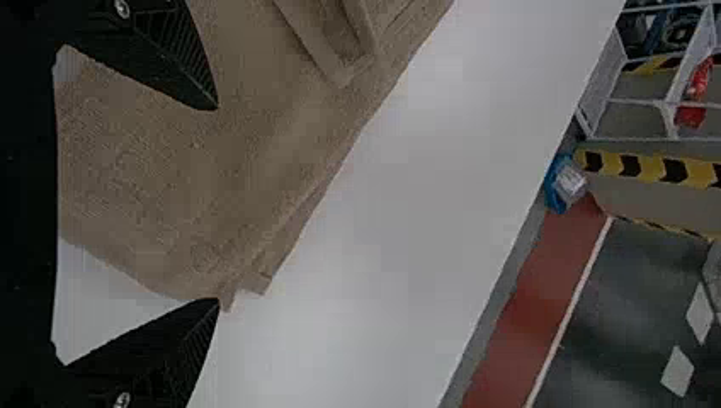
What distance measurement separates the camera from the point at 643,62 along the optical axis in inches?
84.57

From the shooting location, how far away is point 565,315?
2685mm

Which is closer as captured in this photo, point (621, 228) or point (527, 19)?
point (527, 19)

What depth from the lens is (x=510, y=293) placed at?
2158 mm

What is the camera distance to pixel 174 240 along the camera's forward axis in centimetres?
23.8

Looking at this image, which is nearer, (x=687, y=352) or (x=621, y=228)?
(x=621, y=228)

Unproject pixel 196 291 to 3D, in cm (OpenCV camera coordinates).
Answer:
(-11.3, 5.9, 24.4)

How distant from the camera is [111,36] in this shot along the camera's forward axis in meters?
0.117

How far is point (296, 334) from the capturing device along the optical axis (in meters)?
0.322

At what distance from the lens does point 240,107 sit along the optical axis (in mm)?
242

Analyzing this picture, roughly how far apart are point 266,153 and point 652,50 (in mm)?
2856

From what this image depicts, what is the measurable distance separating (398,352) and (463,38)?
334 millimetres

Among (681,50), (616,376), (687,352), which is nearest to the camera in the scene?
(681,50)

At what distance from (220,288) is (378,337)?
0.611 feet

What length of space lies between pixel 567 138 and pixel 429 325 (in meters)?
2.104

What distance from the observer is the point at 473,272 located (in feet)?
1.467

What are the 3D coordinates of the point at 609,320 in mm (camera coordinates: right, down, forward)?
(2178, 1056, 3273)

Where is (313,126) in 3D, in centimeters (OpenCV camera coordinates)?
(-3.8, -5.5, 27.0)

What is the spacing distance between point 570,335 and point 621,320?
1.073 meters

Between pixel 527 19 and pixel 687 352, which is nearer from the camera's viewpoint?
pixel 527 19

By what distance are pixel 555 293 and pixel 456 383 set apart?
3.284 feet

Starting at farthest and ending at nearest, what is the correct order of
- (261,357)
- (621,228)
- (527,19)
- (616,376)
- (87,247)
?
(616,376)
(621,228)
(527,19)
(261,357)
(87,247)

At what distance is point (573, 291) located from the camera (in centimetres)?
269.5
